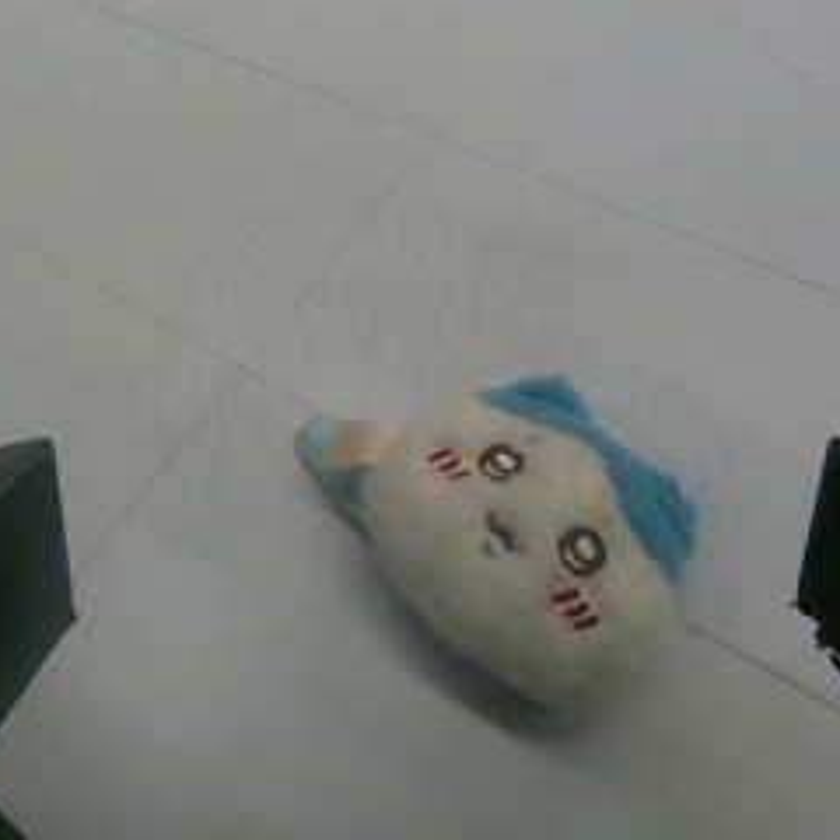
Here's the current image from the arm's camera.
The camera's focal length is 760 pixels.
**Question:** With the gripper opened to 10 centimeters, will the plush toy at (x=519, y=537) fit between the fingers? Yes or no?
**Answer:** Yes.

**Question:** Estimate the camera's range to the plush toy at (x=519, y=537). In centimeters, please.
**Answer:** Approx. 13.4 centimeters.

